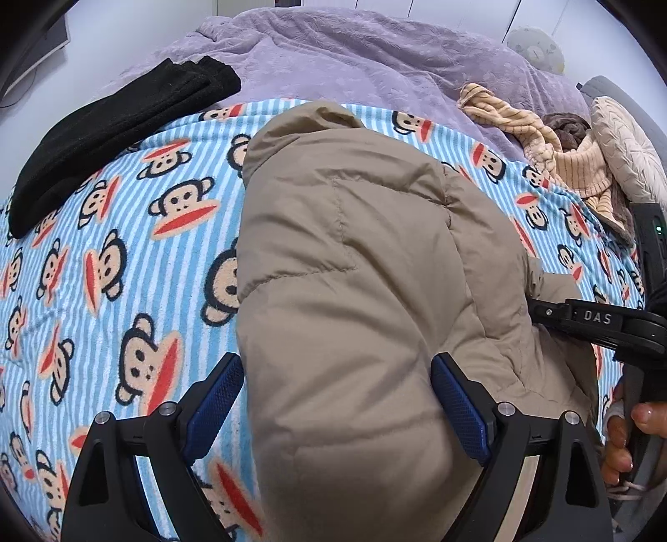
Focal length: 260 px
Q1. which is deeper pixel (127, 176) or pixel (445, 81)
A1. pixel (445, 81)

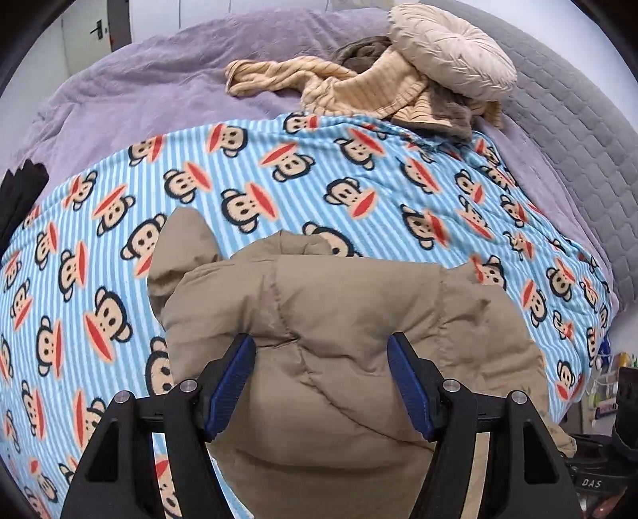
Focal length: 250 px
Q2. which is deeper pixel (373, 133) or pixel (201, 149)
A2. pixel (373, 133)

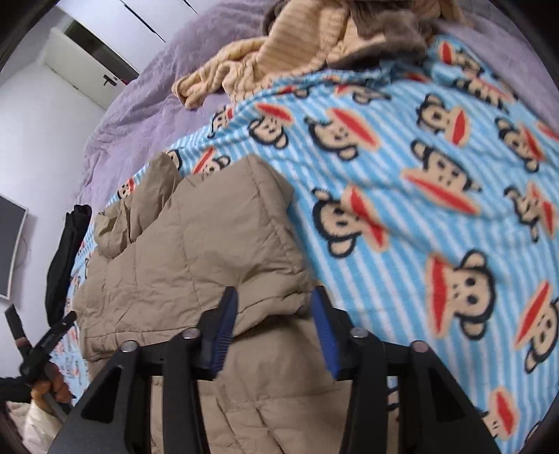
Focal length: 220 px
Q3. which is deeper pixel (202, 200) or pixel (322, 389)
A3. pixel (202, 200)

